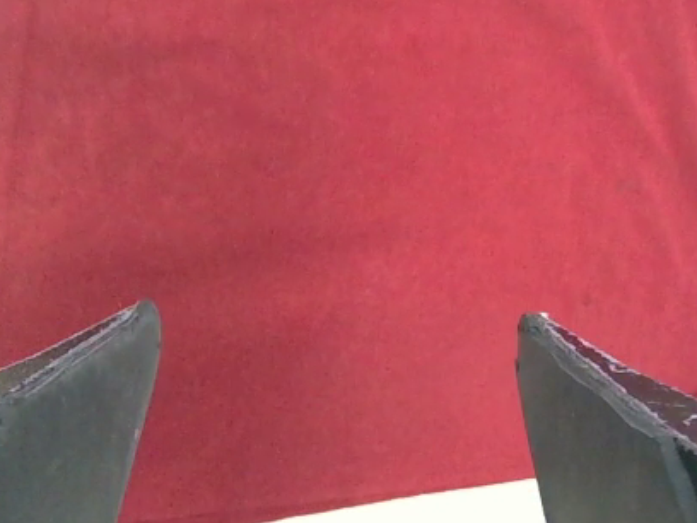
Pick the farther one: point (x=407, y=366) or point (x=127, y=270). Tell me briefly.
=> Between point (x=407, y=366) and point (x=127, y=270), the object deeper in the scene is point (x=407, y=366).
If I'm looking through this camera, how far away is point (x=147, y=335)? [centimeters] No need to be exact. Tell me briefly.
=> Point (x=147, y=335) sits 14 centimeters from the camera.
farther from camera: point (x=691, y=458) or point (x=267, y=111)? Tell me briefly.
=> Between point (x=691, y=458) and point (x=267, y=111), the object deeper in the scene is point (x=267, y=111).
Going by depth from the camera, is point (x=460, y=26) the nearer one relative to point (x=74, y=103)?
=> No
How long would a straight line from point (x=74, y=103) to point (x=407, y=366) be? [centimeters] No need to be exact. Tell me briefly.
=> The Euclidean distance from point (x=74, y=103) to point (x=407, y=366) measures 20 centimeters.
How far do you reckon point (x=147, y=335) is from point (x=460, y=26)? [centimeters] No need to be exact. Tell me briefly.
=> In the real scene, point (x=147, y=335) and point (x=460, y=26) are separated by 27 centimeters, point to point.
I need the actual distance from point (x=267, y=111) to point (x=691, y=458), not the on-screen one. [centimeters] No need to be exact. Tell me briefly.
=> Measured in 3D, the distance from point (x=267, y=111) to point (x=691, y=458) is 25 centimeters.
